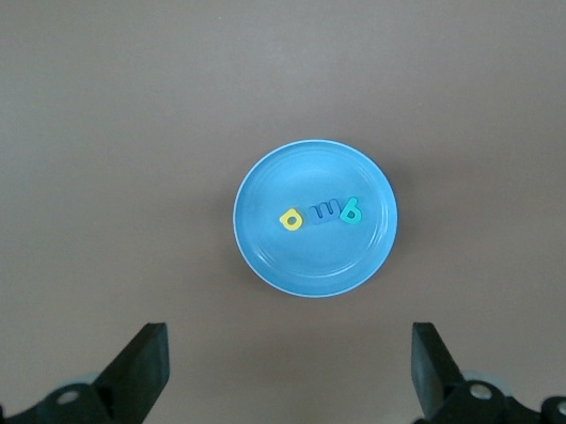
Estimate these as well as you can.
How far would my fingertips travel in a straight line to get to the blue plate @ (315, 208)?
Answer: around 353 millimetres
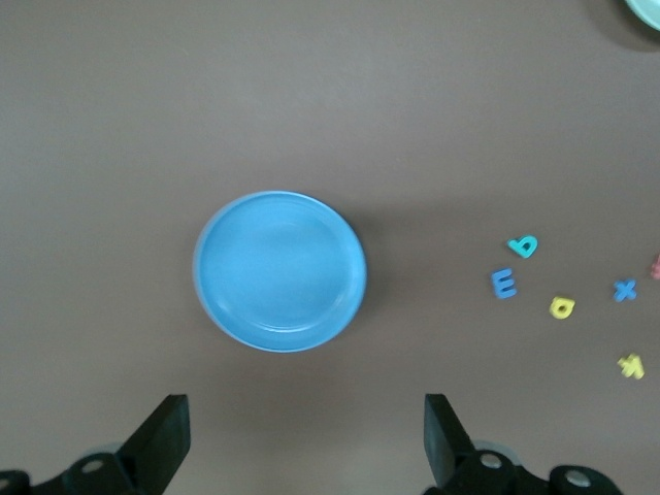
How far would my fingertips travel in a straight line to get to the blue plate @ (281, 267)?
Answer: around 328 millimetres
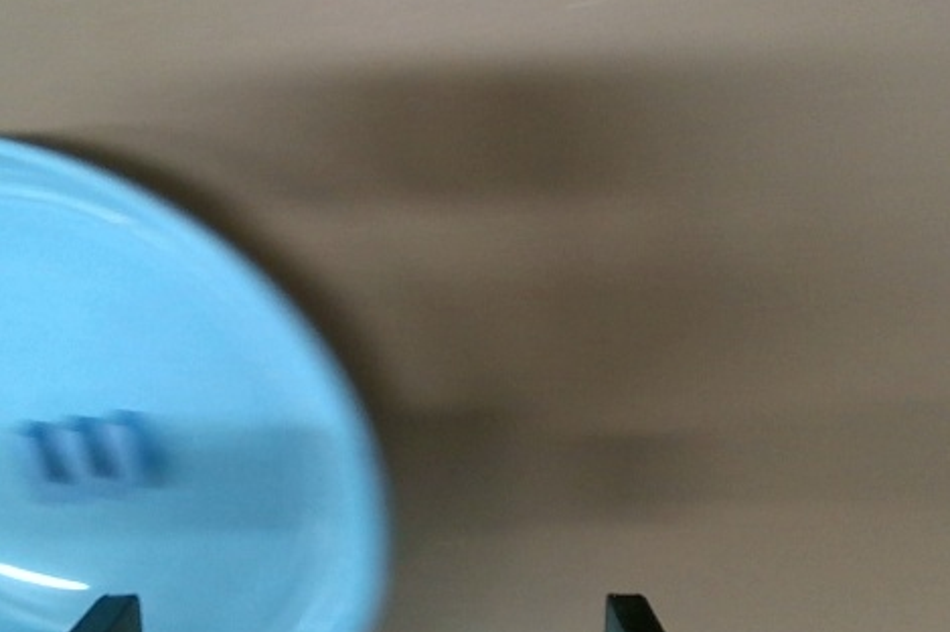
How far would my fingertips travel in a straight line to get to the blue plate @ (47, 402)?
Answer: around 112 millimetres
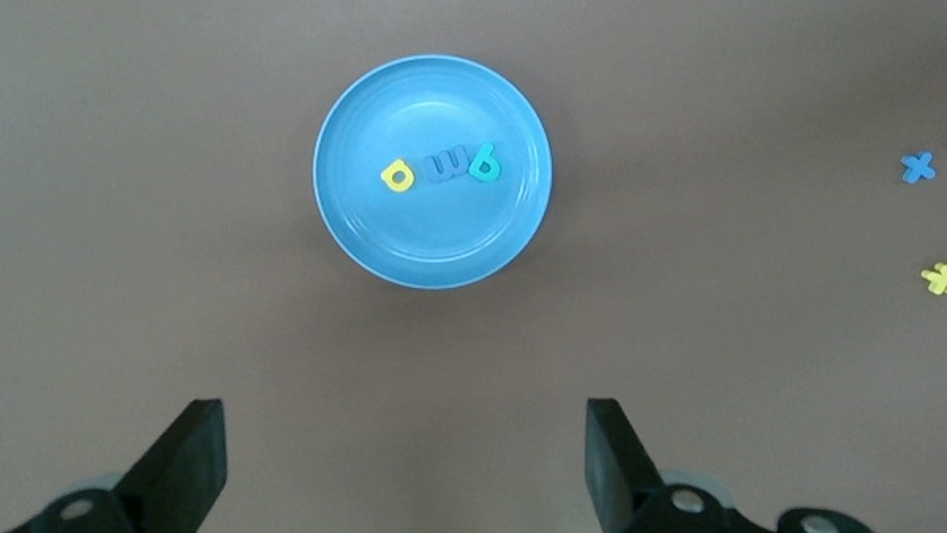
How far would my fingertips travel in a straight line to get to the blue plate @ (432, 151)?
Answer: around 372 millimetres
